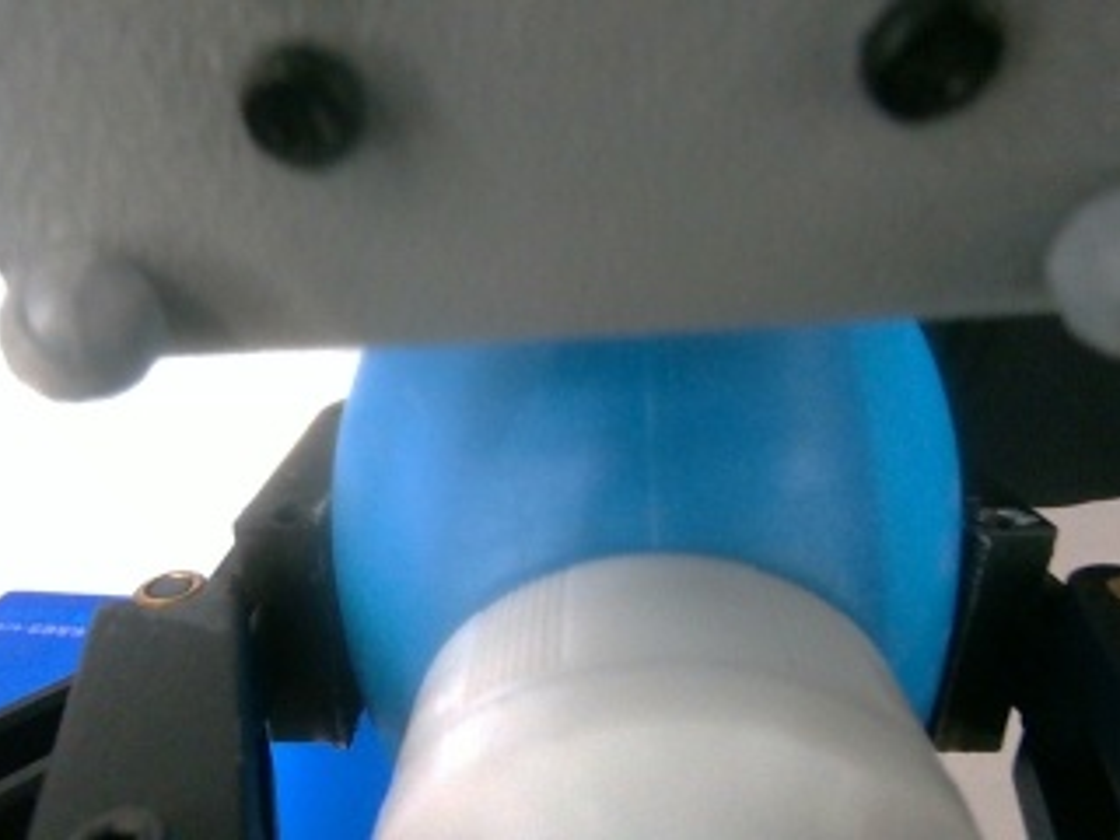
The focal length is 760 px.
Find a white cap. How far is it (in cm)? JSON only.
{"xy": [659, 701], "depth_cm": 5.1}
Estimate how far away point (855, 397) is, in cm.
6.7
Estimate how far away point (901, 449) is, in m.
0.069
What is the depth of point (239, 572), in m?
0.079
